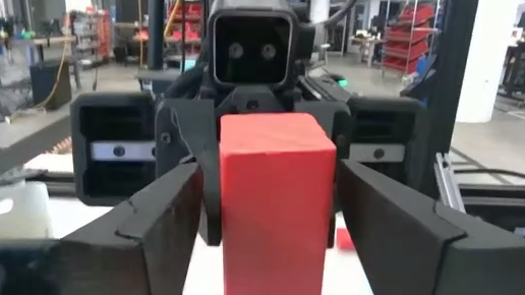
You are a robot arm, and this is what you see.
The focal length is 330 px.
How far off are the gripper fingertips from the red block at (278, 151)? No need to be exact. Approx. 3 cm
